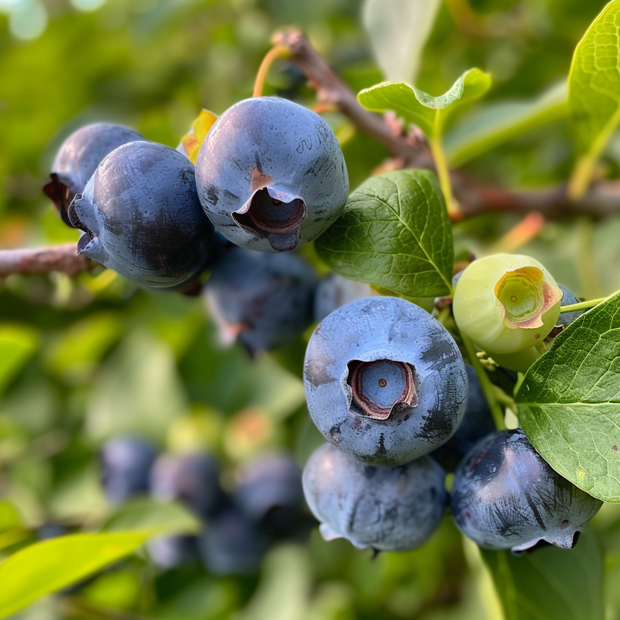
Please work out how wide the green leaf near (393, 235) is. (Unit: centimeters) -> 1.3 cm
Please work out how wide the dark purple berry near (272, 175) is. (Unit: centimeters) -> 1.5 cm
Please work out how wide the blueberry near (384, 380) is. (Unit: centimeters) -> 1.6 cm
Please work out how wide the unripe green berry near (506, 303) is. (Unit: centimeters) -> 1.1 cm
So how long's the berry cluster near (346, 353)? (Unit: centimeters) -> 6.4 cm
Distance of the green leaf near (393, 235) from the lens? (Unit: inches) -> 3.9 in
